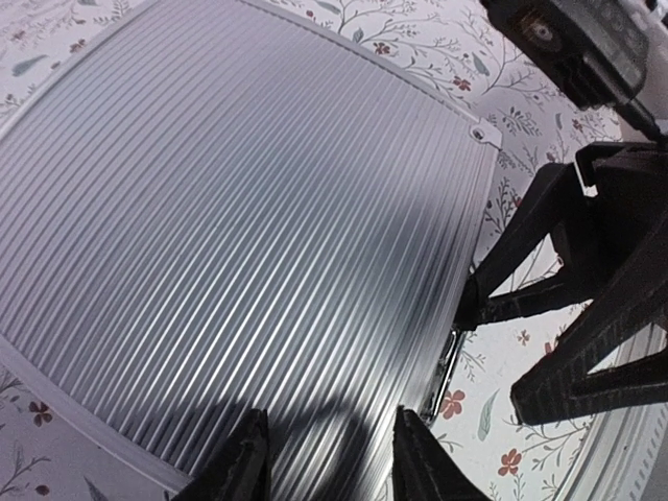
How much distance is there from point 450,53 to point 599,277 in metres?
0.247

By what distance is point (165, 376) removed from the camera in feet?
0.306

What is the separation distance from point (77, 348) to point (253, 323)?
58 millimetres

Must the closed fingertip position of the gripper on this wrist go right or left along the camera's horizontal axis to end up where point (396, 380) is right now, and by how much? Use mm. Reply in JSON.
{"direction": "right", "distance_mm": 21}

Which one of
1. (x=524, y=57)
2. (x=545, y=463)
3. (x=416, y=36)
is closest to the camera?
(x=545, y=463)

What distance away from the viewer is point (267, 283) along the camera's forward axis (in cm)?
11.1

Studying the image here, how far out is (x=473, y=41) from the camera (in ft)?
1.010

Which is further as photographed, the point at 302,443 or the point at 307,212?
the point at 307,212

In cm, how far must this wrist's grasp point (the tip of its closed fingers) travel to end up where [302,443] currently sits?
1.2

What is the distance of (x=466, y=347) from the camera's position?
189mm

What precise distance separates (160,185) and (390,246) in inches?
3.33

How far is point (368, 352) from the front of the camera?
0.112 metres

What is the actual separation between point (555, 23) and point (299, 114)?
0.100 m

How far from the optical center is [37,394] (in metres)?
0.079

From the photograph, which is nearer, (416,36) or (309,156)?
(309,156)

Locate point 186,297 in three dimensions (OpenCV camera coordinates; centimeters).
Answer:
(-4.5, 1.6, 10.3)

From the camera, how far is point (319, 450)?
9.7cm

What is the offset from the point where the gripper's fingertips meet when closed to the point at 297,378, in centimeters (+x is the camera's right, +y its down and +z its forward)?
(-1.0, -1.1, 1.0)

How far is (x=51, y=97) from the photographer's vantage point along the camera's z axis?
11.2cm

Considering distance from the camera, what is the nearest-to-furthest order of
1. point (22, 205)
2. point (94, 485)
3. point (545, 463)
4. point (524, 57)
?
point (22, 205) < point (94, 485) < point (545, 463) < point (524, 57)

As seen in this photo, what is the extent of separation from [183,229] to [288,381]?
0.059 metres

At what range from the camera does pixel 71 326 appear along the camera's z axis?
90 mm

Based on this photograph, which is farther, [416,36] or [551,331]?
[416,36]

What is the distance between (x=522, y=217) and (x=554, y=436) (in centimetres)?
16.7

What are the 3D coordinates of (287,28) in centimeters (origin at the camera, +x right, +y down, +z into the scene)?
(-2.2, -10.9, 15.5)

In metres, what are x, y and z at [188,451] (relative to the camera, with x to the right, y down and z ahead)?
(-0.042, 0.061, 0.087)

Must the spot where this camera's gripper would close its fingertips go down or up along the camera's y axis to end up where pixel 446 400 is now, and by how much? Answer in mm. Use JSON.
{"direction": "down", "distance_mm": 32}
